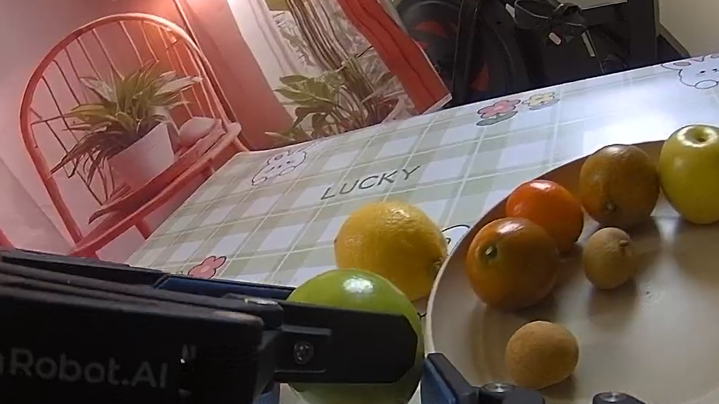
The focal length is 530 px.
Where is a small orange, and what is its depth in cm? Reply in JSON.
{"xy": [511, 256], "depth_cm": 21.2}
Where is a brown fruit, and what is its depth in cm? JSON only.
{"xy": [616, 189], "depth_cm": 22.3}
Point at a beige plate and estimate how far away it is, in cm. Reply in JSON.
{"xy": [667, 338], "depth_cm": 18.0}
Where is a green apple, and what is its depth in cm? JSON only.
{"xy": [702, 158], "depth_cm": 19.5}
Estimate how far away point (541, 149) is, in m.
0.356
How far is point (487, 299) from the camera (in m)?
0.224
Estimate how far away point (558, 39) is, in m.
0.809
